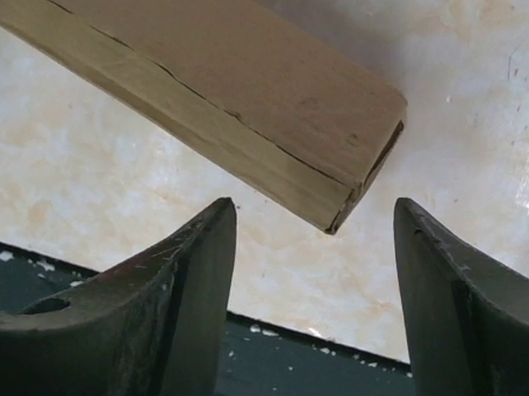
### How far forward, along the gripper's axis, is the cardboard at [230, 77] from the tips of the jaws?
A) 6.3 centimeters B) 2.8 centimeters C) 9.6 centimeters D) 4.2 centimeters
D

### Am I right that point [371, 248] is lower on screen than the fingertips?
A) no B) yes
B

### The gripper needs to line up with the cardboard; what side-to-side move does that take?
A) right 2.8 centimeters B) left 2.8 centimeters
B

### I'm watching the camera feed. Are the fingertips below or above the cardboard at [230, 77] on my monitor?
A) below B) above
A

